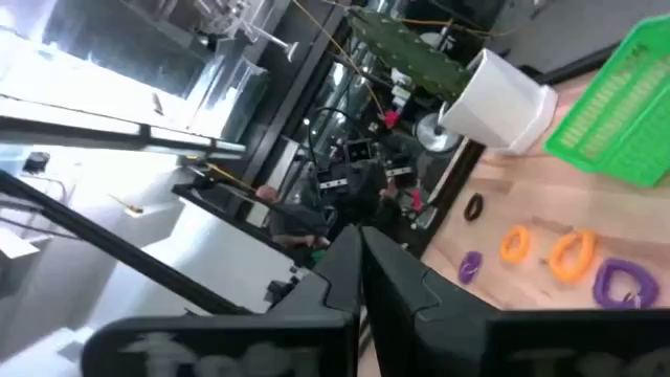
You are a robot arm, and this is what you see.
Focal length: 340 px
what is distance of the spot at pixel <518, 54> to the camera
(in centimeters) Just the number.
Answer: 349.3
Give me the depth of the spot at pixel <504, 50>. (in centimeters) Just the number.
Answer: 398.9
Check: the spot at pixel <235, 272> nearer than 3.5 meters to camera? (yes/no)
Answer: yes
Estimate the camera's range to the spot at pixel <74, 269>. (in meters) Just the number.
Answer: 2.620
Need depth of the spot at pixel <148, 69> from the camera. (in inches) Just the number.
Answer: 108.5
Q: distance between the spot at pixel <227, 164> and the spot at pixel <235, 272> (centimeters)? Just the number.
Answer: 164.7
